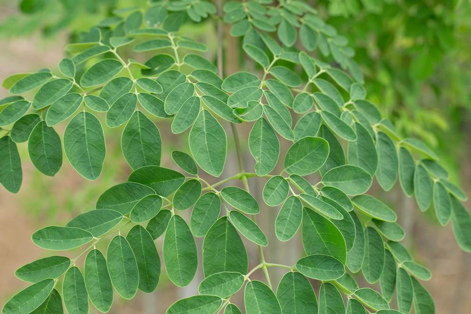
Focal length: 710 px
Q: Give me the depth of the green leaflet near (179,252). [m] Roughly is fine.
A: 0.25m
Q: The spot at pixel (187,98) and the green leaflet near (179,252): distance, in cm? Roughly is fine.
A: 6cm
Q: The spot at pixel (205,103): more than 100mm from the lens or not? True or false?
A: true
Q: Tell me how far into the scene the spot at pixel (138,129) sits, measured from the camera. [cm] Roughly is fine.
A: 25cm
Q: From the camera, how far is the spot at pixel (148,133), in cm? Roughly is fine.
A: 25cm
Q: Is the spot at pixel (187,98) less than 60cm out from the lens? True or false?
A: true
